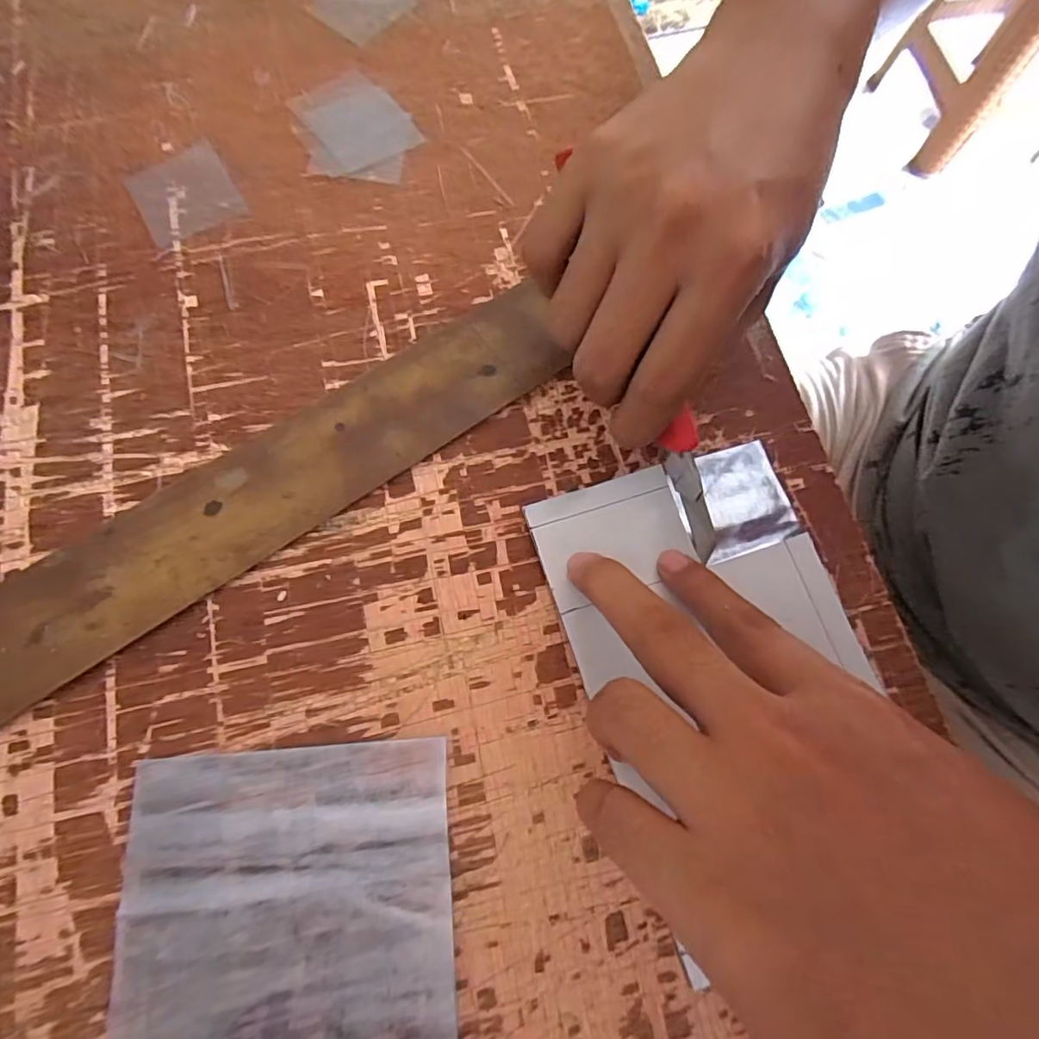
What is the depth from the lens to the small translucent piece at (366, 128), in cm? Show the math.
Edge pixels: (298, 135), (423, 135)
True size across the line of sight ≈ 6.4 cm
Apparent size = 423 − 298 = 125 px
Focal length ≈ 550 px
Distance = focal length × true size ÷ apparent size = 550 × 6.4 ÷ 125 = 28.2 cm
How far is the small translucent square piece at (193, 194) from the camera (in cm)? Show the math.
Edge pixels: (141, 218), (230, 175)
True size across the line of sight ≈ 4.8 cm
Apparent size = √((230 − 141)² + (218 − 175)²) = 99 px
Distance = focal length × true size ÷ apparent size = 550 × 4.8 ÷ 99 = 26.7 cm
